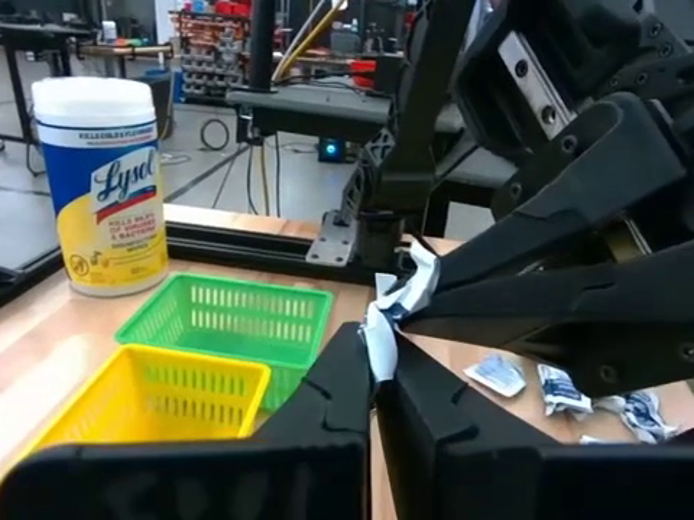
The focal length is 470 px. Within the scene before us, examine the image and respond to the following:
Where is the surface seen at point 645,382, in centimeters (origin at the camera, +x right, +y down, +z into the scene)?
(8.0, 3.3, 12.7)

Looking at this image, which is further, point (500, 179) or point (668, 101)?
point (500, 179)

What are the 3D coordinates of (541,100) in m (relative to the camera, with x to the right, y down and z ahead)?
(0.065, -0.054, 0.159)

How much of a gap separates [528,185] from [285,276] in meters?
0.440

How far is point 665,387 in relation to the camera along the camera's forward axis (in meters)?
0.438

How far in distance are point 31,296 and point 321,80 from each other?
89.1 cm

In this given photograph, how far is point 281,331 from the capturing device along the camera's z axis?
44.0 cm

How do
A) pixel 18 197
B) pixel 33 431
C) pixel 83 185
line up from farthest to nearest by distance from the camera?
pixel 18 197, pixel 83 185, pixel 33 431

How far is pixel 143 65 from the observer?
4677 millimetres

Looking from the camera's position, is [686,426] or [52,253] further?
[52,253]

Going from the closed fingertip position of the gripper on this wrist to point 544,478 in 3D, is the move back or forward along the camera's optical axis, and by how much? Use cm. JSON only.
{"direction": "back", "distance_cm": 7.3}

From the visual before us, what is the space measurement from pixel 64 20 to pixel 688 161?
5.036m

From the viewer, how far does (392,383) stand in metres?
0.083

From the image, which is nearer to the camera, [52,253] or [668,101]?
[668,101]

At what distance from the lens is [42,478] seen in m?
0.035

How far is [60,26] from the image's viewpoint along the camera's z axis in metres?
3.715

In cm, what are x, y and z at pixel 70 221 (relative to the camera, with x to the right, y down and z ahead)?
(-27.6, -3.8, 45.6)

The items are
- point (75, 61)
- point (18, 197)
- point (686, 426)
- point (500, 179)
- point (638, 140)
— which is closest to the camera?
point (638, 140)

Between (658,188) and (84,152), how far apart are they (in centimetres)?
45.0

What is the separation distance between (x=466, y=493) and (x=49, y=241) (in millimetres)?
2935

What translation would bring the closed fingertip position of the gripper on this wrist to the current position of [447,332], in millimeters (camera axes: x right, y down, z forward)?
(18, -2, 5)

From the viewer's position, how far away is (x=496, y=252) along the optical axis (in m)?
0.113

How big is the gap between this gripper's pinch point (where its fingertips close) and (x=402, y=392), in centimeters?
3.3

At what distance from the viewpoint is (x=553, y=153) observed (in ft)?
0.462

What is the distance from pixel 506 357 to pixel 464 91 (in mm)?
331

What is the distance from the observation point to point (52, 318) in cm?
44.9

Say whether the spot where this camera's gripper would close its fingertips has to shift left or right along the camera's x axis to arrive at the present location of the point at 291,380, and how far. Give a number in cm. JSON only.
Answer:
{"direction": "left", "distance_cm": 4.8}
